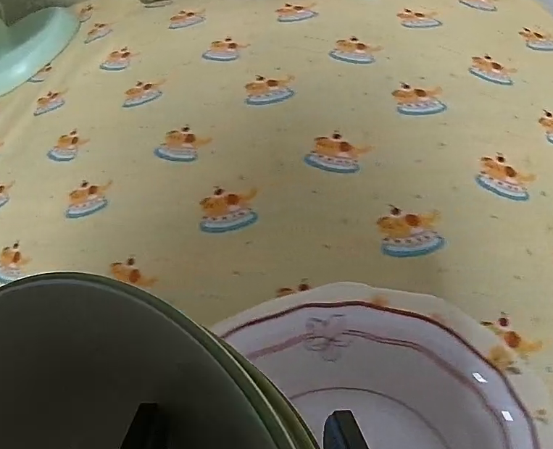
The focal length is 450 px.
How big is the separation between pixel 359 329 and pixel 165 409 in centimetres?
10.4

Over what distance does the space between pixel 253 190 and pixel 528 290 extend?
0.599 ft

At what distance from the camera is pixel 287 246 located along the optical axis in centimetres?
26.7

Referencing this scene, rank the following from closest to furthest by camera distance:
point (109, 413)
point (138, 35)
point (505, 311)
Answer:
point (109, 413)
point (505, 311)
point (138, 35)

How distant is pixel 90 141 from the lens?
0.356 m

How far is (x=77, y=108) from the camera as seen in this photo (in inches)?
15.24

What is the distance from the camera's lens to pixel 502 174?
0.270m

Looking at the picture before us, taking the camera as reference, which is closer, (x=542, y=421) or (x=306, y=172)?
(x=542, y=421)

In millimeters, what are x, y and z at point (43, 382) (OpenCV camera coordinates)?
(-62, 40, 102)

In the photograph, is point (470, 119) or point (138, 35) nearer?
point (470, 119)

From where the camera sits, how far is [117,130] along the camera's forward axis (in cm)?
35.5

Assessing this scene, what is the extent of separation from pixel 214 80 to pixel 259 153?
10.0 centimetres

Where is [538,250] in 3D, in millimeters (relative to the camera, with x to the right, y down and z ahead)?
(159, 9, 239)

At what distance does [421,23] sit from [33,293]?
1.288 ft

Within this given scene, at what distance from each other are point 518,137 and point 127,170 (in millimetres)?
288

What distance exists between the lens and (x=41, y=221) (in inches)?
12.57

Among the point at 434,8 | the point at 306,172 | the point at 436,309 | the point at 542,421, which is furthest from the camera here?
the point at 434,8

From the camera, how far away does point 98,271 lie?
11.06 inches

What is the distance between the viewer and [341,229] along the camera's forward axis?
0.267 meters

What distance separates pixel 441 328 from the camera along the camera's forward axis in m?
0.175

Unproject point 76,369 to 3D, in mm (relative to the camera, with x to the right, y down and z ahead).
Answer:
(-51, 36, 101)

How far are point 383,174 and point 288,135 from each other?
0.074 m

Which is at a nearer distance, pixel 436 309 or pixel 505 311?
pixel 436 309
